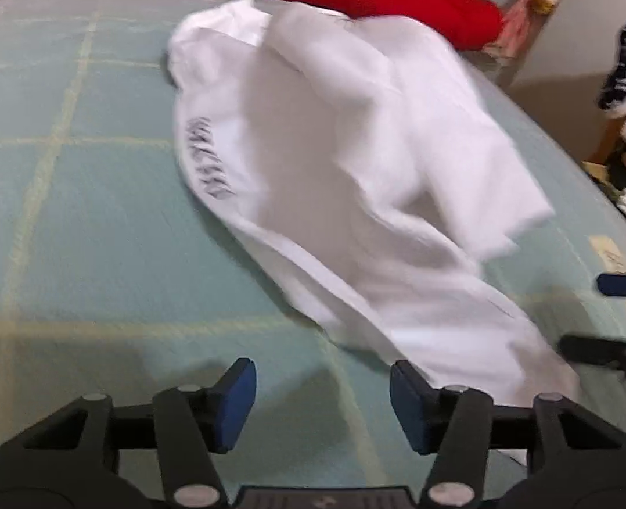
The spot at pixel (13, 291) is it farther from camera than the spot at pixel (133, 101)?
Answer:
no
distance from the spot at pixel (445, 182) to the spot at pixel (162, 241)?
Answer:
15.0 cm
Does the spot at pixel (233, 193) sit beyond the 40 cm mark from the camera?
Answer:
no
